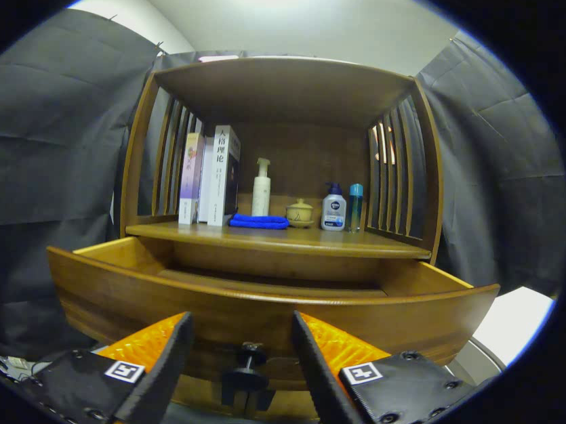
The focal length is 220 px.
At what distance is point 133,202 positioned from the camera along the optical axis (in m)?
0.34

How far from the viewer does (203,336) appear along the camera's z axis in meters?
0.15

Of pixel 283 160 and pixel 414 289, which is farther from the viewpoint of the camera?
pixel 283 160

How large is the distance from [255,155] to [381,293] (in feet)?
1.81

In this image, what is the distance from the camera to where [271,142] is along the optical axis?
66.7 cm

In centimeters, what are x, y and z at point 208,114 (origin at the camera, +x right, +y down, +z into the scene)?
(-21.3, -34.7, 59.1)

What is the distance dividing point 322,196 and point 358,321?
53.9 cm

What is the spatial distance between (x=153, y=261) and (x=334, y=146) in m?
0.62

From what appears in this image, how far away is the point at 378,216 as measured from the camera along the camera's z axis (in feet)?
1.87

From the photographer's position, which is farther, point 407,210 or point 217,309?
point 407,210

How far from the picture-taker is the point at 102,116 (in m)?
0.70

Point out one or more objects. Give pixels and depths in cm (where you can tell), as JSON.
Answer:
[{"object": "blue cloth", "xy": [258, 221], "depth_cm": 50.0}, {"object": "drawer knob", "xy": [248, 364]}]

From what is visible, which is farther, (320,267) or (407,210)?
(320,267)

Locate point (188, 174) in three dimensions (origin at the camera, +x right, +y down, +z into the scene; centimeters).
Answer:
(-20.6, -10.0, 45.6)

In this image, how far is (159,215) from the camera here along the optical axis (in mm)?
442

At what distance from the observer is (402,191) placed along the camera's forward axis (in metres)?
0.45

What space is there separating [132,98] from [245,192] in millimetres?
972

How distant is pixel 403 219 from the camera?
0.43m
